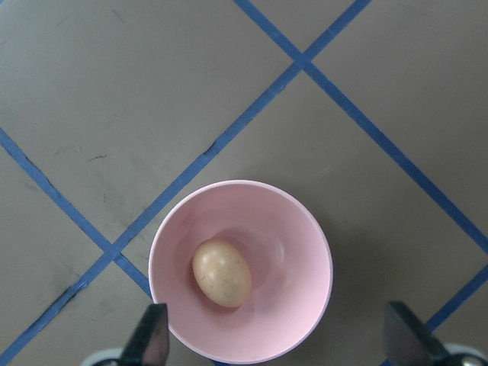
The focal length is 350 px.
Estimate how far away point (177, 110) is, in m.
0.316
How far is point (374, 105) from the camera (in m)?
0.306
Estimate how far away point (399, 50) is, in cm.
30.5
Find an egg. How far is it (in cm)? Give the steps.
Location: (221, 268)
Opposite edges: (206, 241), (238, 305)
Span in the image = sqrt((238 - 206)^2 + (305 - 241)^2) = 72 px
Actual span: about 5.7 cm
Depth = focal length * actual span / span in the image = 350 * 5.7 / 72 = 27.7 cm
